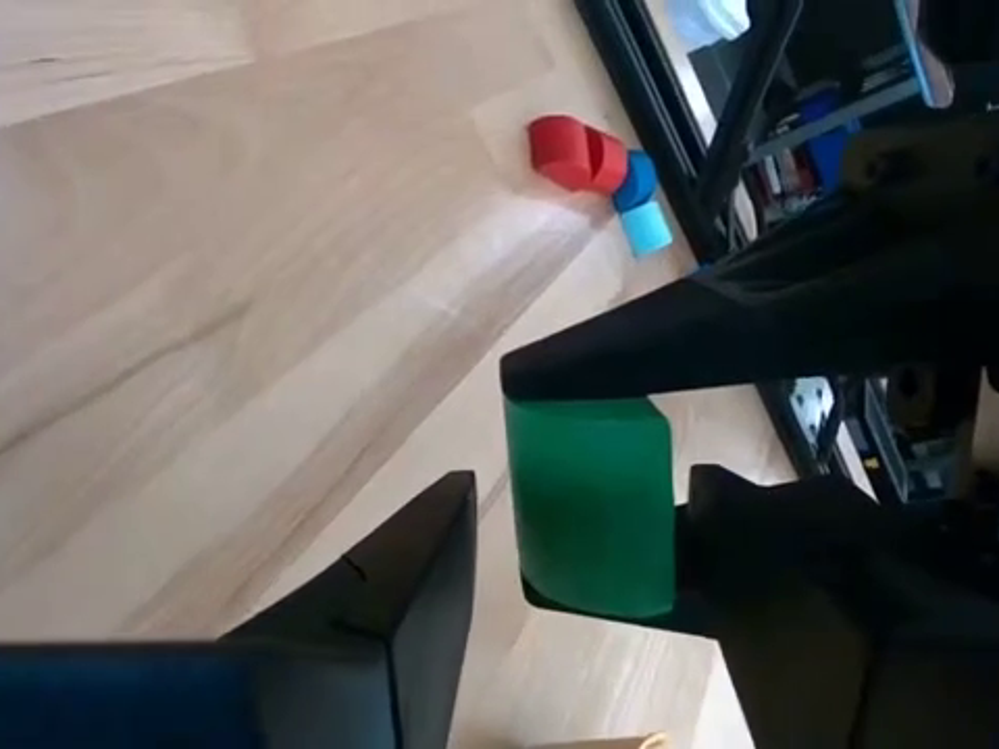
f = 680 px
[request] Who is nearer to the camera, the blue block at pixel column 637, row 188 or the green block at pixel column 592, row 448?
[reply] The green block.
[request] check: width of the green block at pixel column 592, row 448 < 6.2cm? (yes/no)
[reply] Yes.
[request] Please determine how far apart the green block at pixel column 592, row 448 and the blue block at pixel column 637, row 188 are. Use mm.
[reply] Approximately 344mm.
